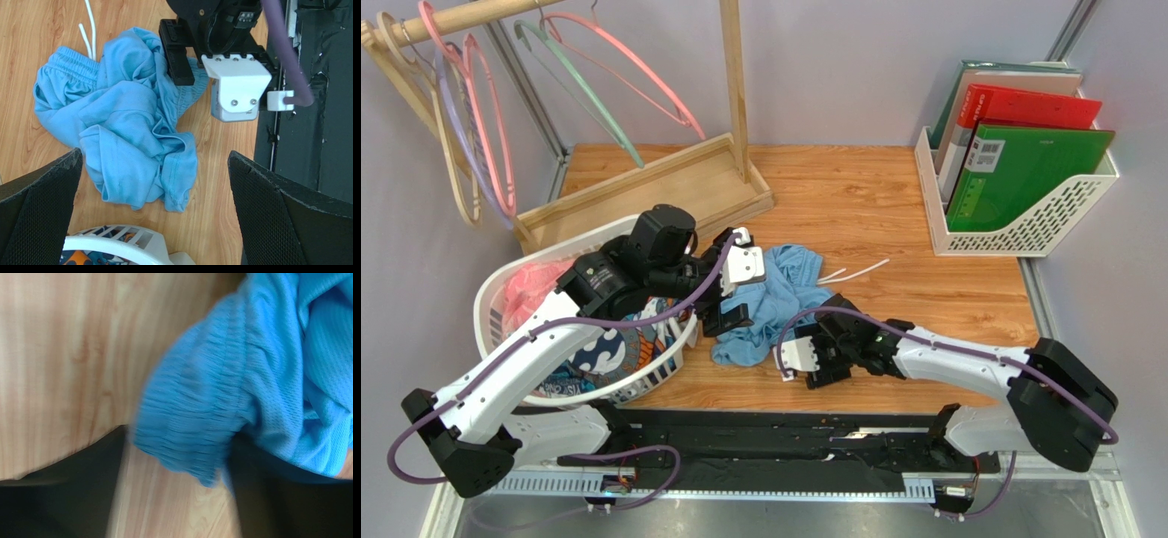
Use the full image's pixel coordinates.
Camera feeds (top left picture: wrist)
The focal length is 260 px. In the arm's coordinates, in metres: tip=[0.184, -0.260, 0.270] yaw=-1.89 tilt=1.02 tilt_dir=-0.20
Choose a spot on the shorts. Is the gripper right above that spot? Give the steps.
Shorts: at (128, 129)
Going straight down, the gripper lands at: (184, 159)
Error right in the image ≈ -0.069 m
Error up in the image ≈ 0.038 m
Image right, in the arm's axes = (cos(yaw), sin(yaw)) = (cos(-1.89), sin(-1.89)) = (-0.314, -0.949)
Image up, in the arm's axes = (-sin(yaw), cos(yaw)) = (0.949, -0.314)
Move = error right × image right + error up × image up = -0.069 × (-0.314, -0.949) + 0.038 × (0.949, -0.314) = (0.058, 0.054) m
Target = tip + move = (0.184, -0.260) + (0.058, 0.054) = (0.242, -0.206) m
Length of the move = √(0.058² + 0.054²) = 0.079 m
Lined up (within 0.02 m)? 0.079 ≥ 0.02, so no
